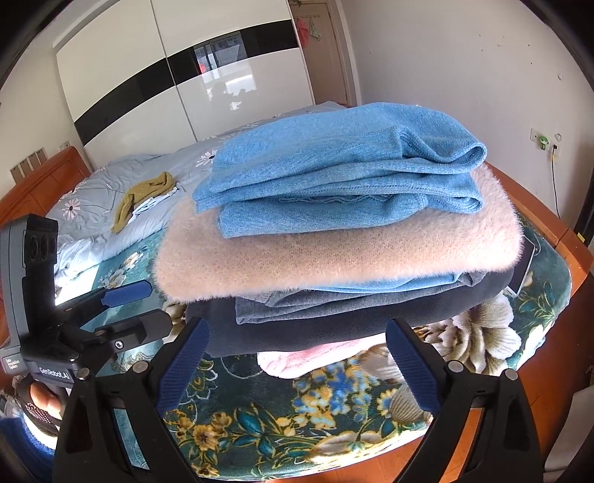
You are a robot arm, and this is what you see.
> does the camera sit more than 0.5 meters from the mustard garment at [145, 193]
Yep.
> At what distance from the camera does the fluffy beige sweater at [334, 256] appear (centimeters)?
Roughly 14.0 centimeters.
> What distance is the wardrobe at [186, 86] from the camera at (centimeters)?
Roughly 126.0 centimeters.
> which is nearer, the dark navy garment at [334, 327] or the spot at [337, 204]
The spot at [337, 204].
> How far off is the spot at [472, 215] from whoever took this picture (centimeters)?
Roughly 12.4 centimeters.
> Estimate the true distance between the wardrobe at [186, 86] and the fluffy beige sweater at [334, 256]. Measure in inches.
Roughly 76.7 inches.
